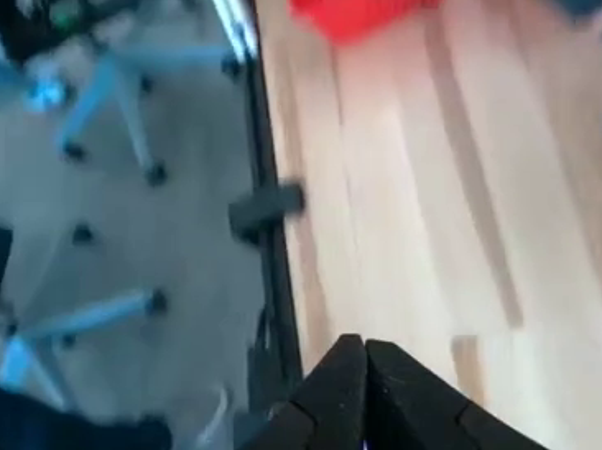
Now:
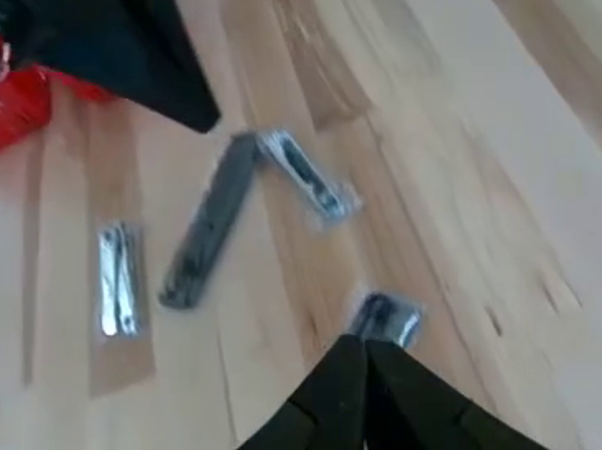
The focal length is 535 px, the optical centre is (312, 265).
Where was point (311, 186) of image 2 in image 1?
out of view
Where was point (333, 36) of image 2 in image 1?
out of view
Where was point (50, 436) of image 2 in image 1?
[571, 385]
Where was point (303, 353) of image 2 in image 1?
out of view
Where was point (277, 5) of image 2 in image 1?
out of view
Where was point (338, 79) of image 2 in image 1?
out of view
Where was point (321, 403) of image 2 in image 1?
on the gripper
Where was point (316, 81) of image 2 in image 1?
out of view
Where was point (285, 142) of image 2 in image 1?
out of view
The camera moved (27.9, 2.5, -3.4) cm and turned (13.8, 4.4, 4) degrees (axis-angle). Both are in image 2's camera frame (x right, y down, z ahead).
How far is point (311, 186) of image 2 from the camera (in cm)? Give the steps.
In image 1: out of view, so can't triangulate
Depth by eye ≈ 31.9 cm
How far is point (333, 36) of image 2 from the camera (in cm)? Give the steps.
In image 1: out of view, so can't triangulate
Depth by eye ≈ 37.2 cm
